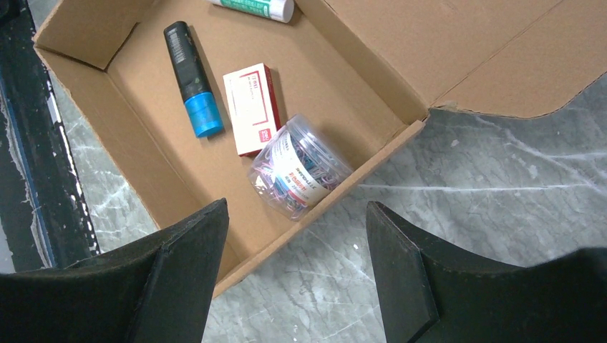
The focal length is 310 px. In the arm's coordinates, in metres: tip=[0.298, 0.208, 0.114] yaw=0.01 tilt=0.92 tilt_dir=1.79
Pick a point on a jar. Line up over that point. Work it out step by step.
Jar: at (300, 168)
Going straight down, the gripper lands at: (318, 202)
Gap right in the picture ~ -0.013 m
Gap up in the picture ~ 0.021 m
Picture right, in the arm's axes = (cos(yaw), sin(yaw)) = (cos(0.01), sin(0.01)) = (1.000, 0.010)
Picture up, in the arm's axes = (-sin(yaw), cos(yaw)) = (-0.010, 1.000)
Move = gap right * picture right + gap up * picture up = -0.013 * (1.000, 0.010) + 0.021 * (-0.010, 1.000) = (-0.013, 0.021) m
Target = tip + move = (0.298, 0.208) + (-0.013, 0.021) = (0.285, 0.229) m
Distance to move = sqrt((-0.013)**2 + 0.021**2) = 0.025 m
Lined up before moving (within 0.02 m)? 0.025 >= 0.02, so no
